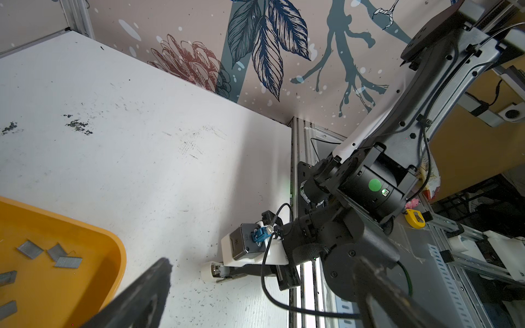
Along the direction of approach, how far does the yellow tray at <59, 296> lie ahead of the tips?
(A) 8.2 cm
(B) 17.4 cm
(A) 8.2 cm
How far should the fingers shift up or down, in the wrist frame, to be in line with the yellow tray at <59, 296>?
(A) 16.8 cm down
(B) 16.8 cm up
(A) 16.8 cm down
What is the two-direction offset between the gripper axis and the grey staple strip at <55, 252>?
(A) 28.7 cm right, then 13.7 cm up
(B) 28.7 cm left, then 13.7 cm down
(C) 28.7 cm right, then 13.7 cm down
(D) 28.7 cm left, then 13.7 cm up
(B) 28.7 cm left, then 13.7 cm down
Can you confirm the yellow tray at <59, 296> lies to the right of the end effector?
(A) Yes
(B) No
(B) No
